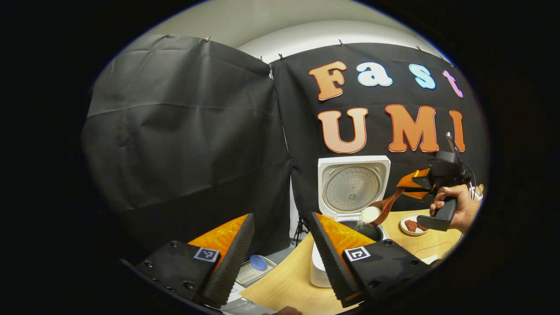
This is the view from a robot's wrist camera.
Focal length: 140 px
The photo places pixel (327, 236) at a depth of 9.4 cm.
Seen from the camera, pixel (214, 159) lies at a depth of 55.9 cm.
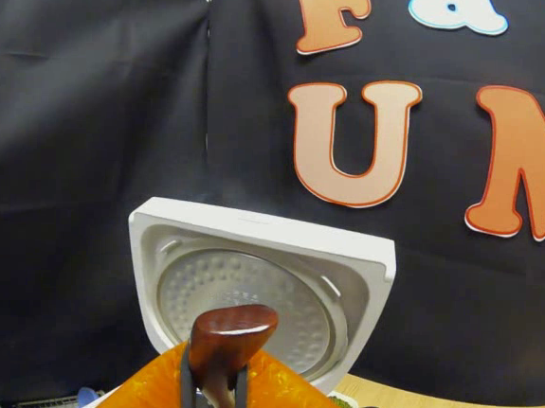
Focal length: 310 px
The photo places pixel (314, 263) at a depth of 20.3 cm.
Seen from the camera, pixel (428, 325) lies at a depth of 55.9 cm.
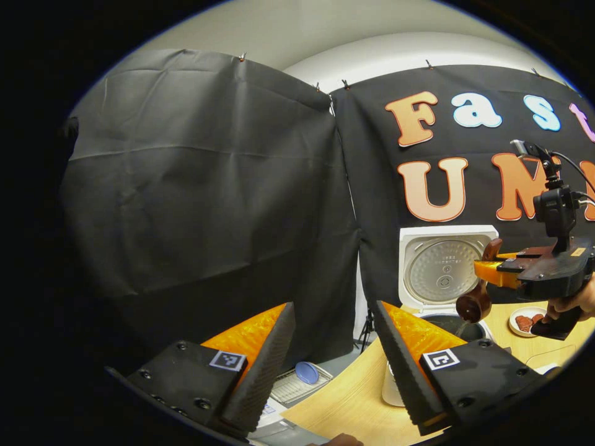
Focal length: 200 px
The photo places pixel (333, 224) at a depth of 93.3 cm.
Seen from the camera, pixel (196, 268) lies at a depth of 48.2 cm.
